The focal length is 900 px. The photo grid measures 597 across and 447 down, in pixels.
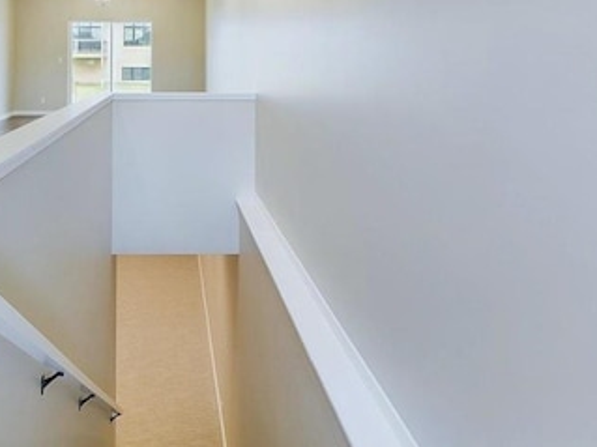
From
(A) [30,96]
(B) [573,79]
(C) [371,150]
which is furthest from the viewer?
(A) [30,96]

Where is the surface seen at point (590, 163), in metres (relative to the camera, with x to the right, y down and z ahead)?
(0.42, -0.08, 1.39)

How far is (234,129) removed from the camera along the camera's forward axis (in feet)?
18.8

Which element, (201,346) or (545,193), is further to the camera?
(201,346)

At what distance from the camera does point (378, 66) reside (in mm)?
2675

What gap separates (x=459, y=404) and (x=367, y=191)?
3.34 feet

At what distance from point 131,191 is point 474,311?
13.1 ft

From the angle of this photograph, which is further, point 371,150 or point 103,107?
point 103,107

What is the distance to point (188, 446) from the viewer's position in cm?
733

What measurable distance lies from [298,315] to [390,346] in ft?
3.50

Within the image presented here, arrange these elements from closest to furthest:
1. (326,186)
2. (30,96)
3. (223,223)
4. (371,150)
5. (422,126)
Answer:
(422,126)
(371,150)
(326,186)
(223,223)
(30,96)

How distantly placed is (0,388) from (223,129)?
3761mm

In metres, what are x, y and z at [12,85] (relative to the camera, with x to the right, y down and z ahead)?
(-4.79, -2.33, 14.94)

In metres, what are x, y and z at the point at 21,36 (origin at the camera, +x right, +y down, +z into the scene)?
(-4.63, -3.14, 14.99)

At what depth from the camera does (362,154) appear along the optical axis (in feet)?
9.39

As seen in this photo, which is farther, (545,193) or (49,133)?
(49,133)

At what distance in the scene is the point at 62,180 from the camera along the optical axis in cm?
331

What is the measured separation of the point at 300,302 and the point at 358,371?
0.91 meters

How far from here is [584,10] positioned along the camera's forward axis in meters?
1.42

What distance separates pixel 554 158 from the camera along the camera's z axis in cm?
150

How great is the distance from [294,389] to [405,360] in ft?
4.63

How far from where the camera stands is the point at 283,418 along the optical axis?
4.03 metres

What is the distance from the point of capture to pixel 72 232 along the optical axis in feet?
11.8
